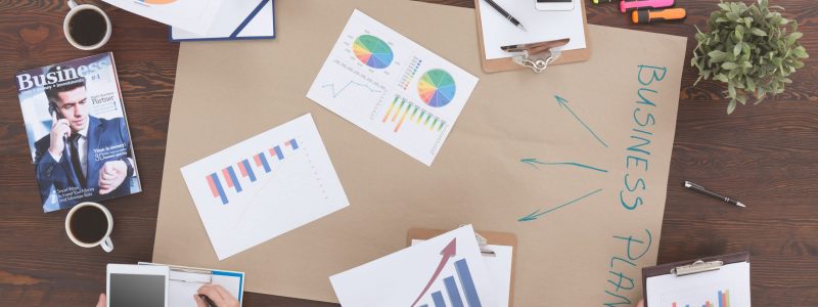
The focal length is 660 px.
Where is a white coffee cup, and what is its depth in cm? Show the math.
Position in the image: (95, 242)
Endpoints: (69, 211), (112, 245)
Size in pixels = sqrt((112 - 69)^2 + (245 - 211)^2) = 55 px
True size: about 11.2 cm
Depth = focal length * true size / size in pixels = 660 * 11.2 / 55 = 134.4 cm
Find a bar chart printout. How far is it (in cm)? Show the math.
Position in the image: (393, 88)
Endpoints: (329, 53), (454, 123)
Size in pixels = sqrt((454 - 329)^2 + (123 - 53)^2) = 143 px
True size: about 29.3 cm
Depth = focal length * true size / size in pixels = 660 * 29.3 / 143 = 135.2 cm
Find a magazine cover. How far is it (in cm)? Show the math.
Position in the image: (78, 132)
Endpoints: (63, 62), (92, 200)
Size in pixels = sqrt((92 - 63)^2 + (200 - 62)^2) = 141 px
True size: about 28.5 cm
Depth = focal length * true size / size in pixels = 660 * 28.5 / 141 = 133.4 cm
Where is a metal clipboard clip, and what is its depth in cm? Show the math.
Position in the image: (536, 53)
Endpoints: (500, 48), (570, 40)
Size in pixels = sqrt((570 - 500)^2 + (48 - 40)^2) = 70 px
True size: about 14.1 cm
Depth = focal length * true size / size in pixels = 660 * 14.1 / 70 = 132.9 cm
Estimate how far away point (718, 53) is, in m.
1.243
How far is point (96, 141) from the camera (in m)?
1.337
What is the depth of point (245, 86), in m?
1.349
